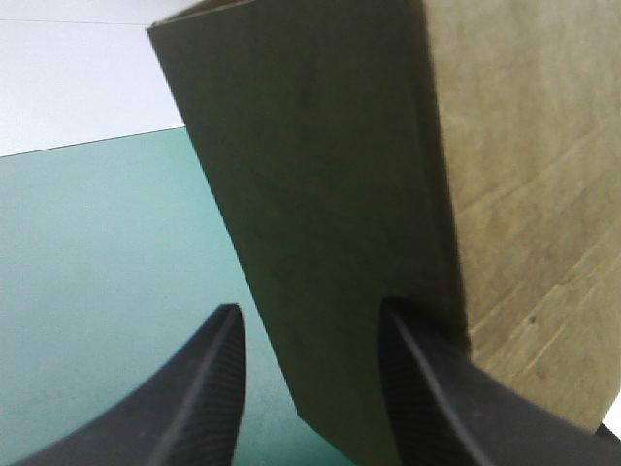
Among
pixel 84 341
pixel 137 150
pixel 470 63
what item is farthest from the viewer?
pixel 137 150

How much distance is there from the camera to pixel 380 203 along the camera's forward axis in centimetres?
10.5

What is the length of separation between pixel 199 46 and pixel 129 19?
0.780m

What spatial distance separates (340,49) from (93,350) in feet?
1.354

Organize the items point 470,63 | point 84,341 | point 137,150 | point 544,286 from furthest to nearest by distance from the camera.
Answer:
point 137,150
point 84,341
point 544,286
point 470,63

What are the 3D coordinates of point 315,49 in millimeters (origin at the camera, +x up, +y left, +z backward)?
(32, -2, -97)

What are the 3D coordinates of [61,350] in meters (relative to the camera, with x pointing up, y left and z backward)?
(-0.120, 0.208, -0.411)

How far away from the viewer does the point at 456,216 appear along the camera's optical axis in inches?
3.76

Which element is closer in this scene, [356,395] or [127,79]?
[356,395]

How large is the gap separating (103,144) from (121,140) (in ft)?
0.090

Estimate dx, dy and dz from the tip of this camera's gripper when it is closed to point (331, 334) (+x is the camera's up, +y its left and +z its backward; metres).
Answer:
(-0.009, -0.006, -0.036)

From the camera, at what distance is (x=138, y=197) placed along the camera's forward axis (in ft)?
1.874

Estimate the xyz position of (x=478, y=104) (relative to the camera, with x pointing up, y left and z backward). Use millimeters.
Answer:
(20, -33, -93)

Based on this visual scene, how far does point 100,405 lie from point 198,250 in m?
0.202

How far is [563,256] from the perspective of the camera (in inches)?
5.38

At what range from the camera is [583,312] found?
159 mm

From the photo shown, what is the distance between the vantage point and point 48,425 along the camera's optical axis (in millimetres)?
367

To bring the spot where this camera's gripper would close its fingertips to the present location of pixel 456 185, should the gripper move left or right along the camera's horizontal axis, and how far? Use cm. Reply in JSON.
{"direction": "right", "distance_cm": 2.7}

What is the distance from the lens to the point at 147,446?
0.063 meters

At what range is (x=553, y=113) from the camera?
11.5 cm

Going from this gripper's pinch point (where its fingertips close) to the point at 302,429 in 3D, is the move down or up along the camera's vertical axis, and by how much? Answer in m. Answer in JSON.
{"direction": "down", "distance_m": 0.173}

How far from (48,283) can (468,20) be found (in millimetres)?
460

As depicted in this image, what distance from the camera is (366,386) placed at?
0.517ft

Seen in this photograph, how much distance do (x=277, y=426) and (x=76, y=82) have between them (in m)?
0.524

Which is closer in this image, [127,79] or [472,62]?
[472,62]

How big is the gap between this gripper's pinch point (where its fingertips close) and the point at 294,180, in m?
0.040

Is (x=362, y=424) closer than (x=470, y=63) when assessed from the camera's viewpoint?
No
